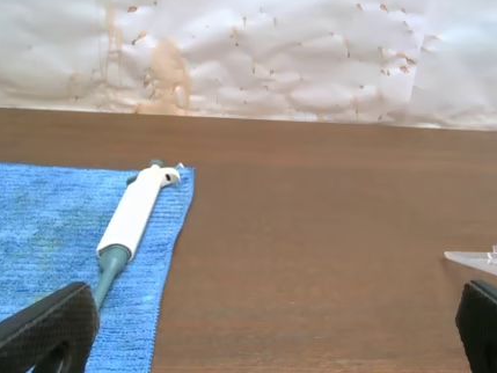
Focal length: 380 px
fingertips to the cloth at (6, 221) under 820 mm? (yes/no) Yes
